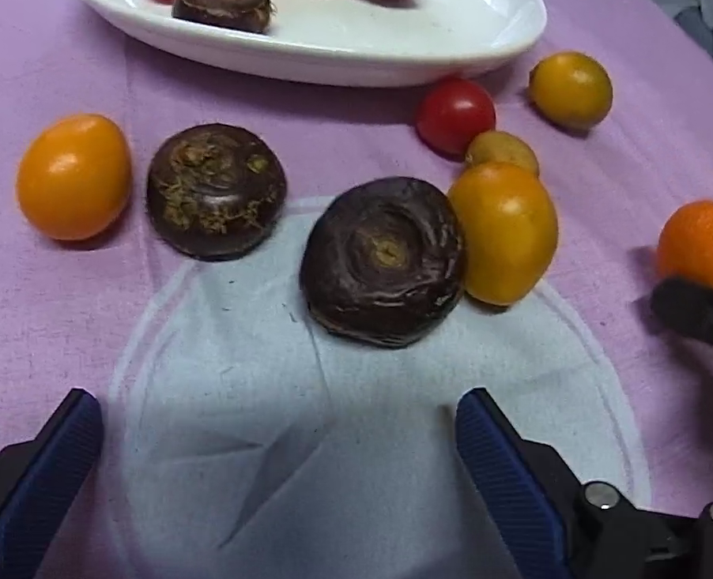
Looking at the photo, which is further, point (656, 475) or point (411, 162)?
point (411, 162)

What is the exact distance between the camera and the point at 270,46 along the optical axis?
0.458 feet

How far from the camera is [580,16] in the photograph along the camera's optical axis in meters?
0.289

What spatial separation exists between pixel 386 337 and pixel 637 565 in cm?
8.4

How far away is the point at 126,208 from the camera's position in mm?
139

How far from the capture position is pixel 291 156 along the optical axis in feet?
0.536

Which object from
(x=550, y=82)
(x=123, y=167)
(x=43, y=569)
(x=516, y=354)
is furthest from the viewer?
(x=550, y=82)

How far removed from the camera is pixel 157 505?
0.329ft

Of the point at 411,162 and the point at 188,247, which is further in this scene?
the point at 411,162

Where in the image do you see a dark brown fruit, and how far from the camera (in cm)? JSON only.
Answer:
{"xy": [381, 261], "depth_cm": 11.7}

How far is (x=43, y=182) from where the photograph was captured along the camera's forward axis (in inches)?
4.28

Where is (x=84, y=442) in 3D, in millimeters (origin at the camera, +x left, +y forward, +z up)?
(60, 94, -36)

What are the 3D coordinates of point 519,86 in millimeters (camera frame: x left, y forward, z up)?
(-87, 224, 101)

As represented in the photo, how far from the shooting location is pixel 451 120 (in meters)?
0.173

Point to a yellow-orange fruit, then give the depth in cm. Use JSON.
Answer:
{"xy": [503, 233], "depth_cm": 13.3}

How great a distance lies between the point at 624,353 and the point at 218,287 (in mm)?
138

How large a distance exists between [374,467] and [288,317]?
0.154ft

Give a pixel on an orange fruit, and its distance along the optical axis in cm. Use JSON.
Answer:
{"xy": [73, 175], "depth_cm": 11.2}

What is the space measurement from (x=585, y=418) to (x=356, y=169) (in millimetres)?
113

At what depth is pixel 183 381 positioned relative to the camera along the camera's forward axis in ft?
0.386
